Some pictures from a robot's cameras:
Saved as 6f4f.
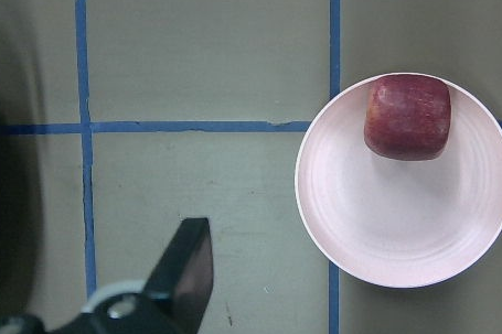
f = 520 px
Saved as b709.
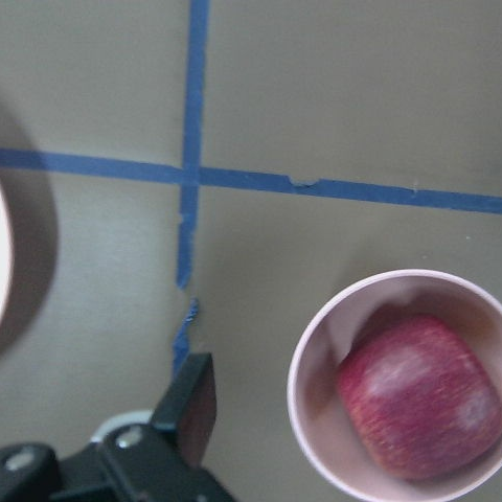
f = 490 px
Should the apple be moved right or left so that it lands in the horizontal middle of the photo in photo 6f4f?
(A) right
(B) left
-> (B) left
